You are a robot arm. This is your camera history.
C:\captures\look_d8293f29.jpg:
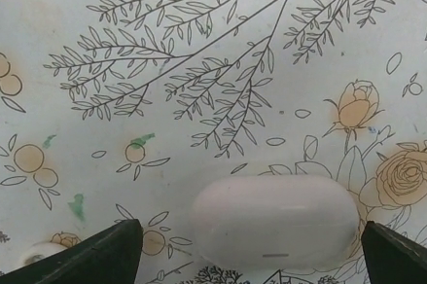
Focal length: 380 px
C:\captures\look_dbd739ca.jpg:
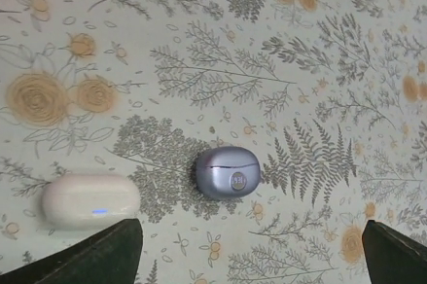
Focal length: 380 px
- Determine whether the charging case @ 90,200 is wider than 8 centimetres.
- no
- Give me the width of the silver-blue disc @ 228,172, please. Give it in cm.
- Something like 4.4 centimetres.
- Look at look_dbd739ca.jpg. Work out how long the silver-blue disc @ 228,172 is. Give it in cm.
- It's 6.2 centimetres long.
